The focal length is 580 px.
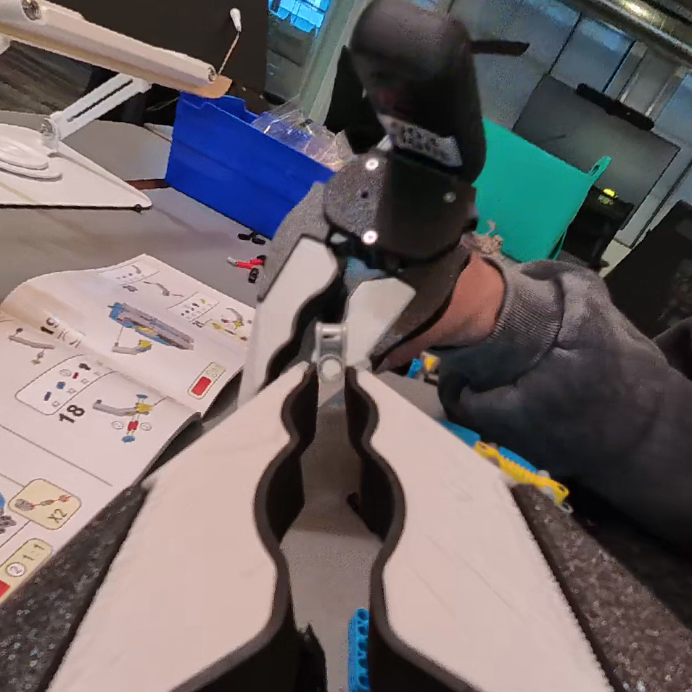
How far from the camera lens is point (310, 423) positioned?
12.1 cm

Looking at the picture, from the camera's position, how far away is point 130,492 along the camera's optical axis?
0.297 feet

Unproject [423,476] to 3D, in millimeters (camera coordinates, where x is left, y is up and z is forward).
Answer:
(-13, -22, 95)

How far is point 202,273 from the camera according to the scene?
522 mm

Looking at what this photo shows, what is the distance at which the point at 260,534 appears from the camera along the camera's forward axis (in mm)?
82

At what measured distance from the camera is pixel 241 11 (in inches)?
24.24

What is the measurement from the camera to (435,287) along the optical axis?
27.9cm

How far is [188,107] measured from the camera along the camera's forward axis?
2.203 ft

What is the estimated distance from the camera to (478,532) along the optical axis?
0.271ft

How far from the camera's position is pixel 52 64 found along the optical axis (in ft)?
12.448

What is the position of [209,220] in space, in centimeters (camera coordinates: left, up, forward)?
(15.1, 13.2, 66.7)
